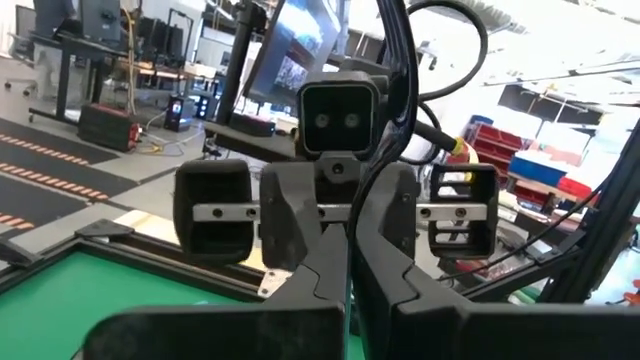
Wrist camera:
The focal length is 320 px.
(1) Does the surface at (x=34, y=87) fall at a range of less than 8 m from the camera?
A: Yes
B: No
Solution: A: Yes
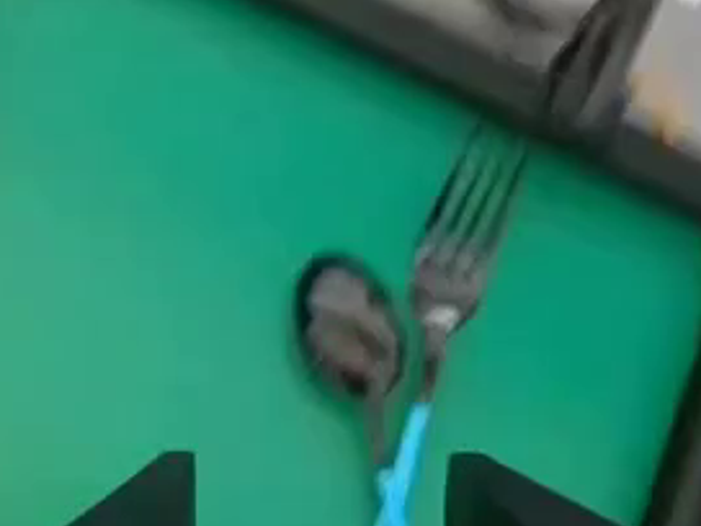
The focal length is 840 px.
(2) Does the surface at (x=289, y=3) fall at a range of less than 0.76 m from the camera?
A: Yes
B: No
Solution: A: Yes
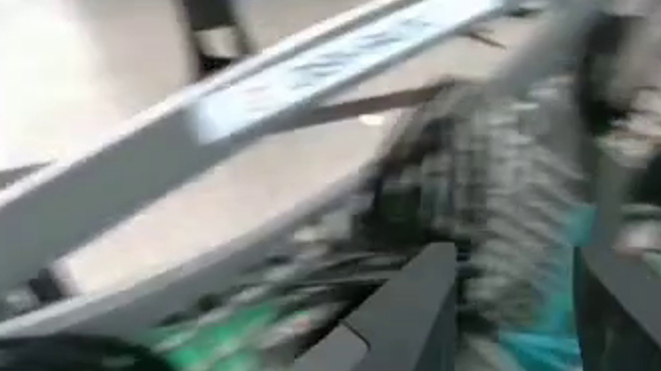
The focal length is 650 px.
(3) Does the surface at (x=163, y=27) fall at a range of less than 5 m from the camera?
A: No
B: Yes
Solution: B: Yes
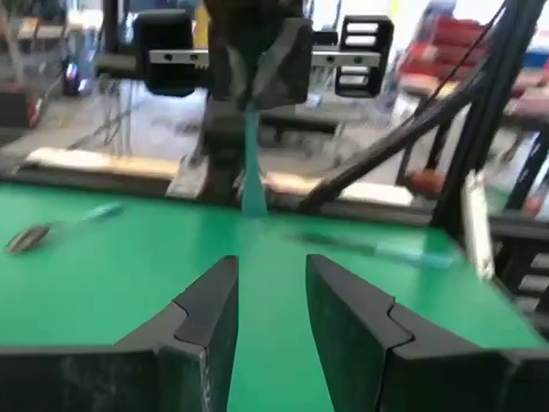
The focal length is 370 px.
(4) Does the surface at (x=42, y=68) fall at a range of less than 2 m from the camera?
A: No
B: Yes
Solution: A: No
